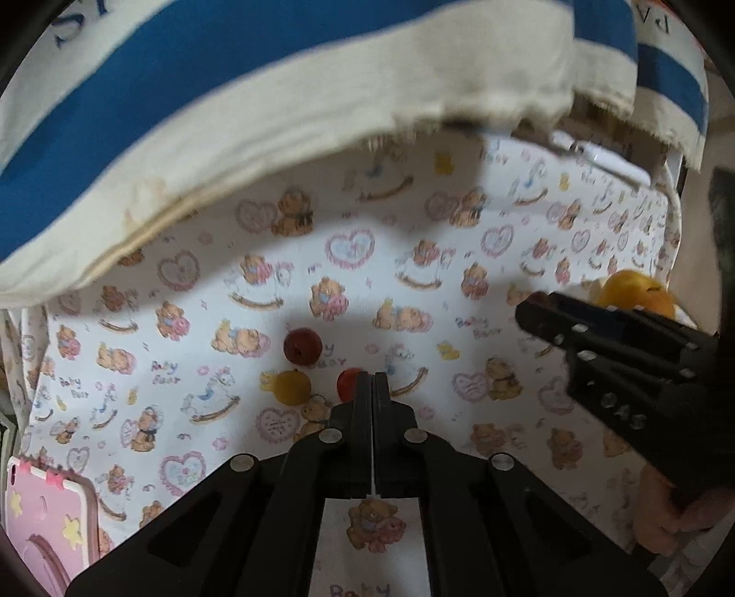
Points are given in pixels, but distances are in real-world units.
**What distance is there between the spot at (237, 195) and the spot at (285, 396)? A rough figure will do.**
Best guess: 13 cm.

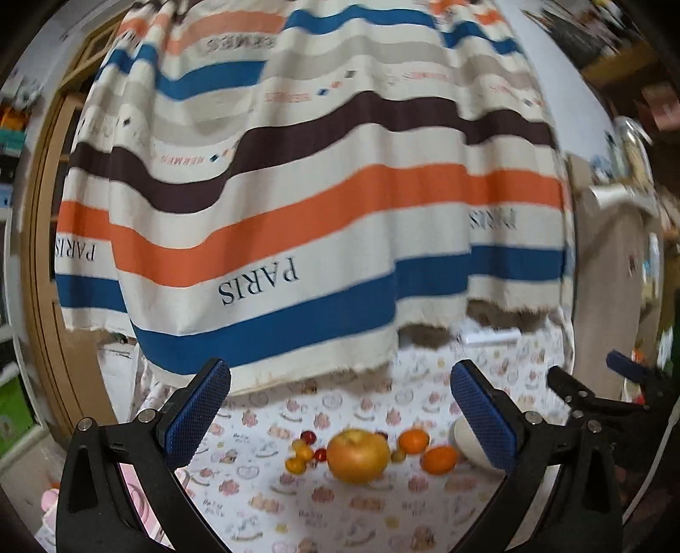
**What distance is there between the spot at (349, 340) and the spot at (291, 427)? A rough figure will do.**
Best guess: 22 cm.

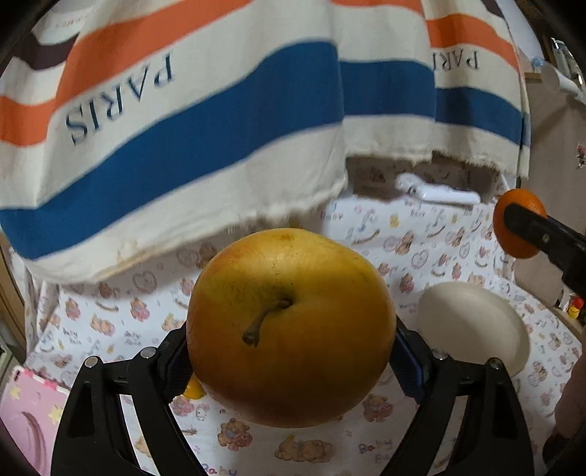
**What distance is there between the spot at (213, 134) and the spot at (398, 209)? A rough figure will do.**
Best guess: 24 cm.

